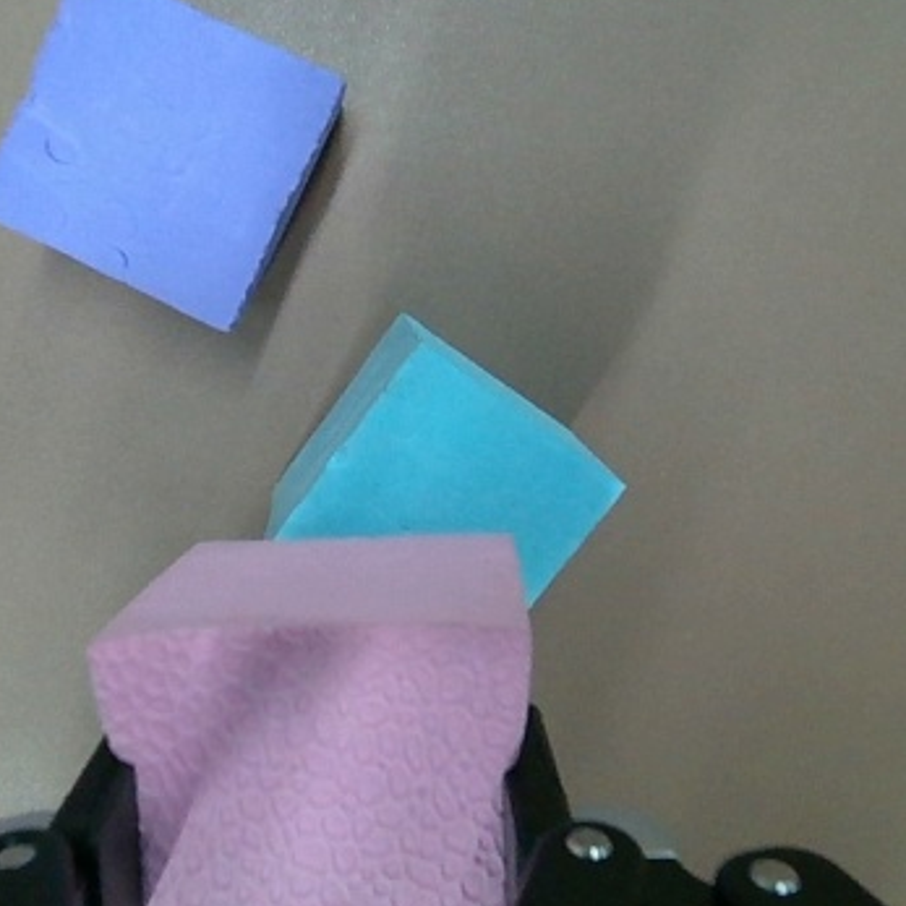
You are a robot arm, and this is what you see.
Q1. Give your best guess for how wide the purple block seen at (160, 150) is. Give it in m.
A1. about 0.059 m

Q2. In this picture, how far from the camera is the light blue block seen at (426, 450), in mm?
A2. about 226 mm

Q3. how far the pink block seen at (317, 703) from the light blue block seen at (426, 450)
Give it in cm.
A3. about 9.6 cm

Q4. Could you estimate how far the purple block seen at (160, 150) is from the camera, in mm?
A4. about 211 mm

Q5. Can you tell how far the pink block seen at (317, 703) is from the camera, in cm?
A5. about 13.6 cm

